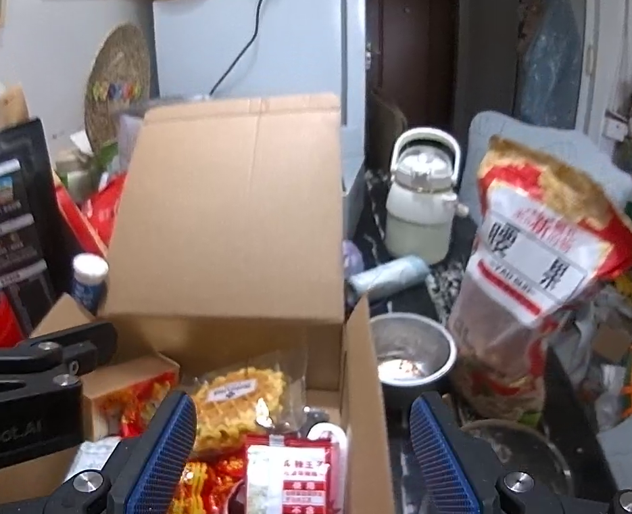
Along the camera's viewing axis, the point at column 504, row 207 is 0.3 m out.
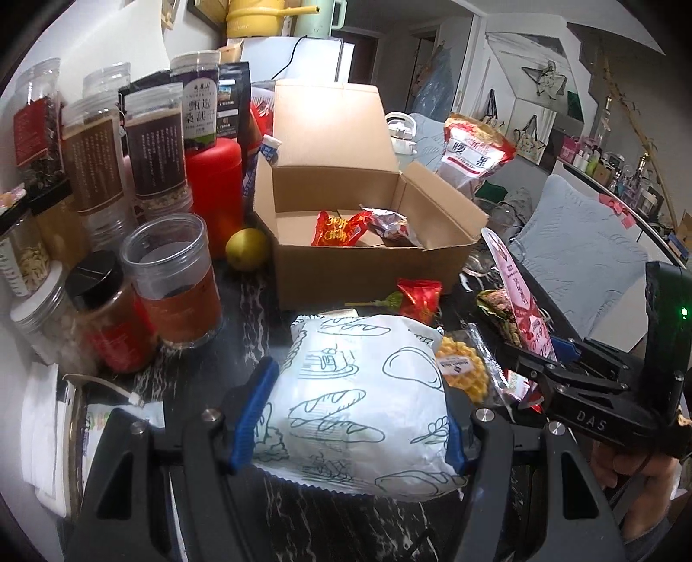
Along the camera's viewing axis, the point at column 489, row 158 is 0.4 m out.
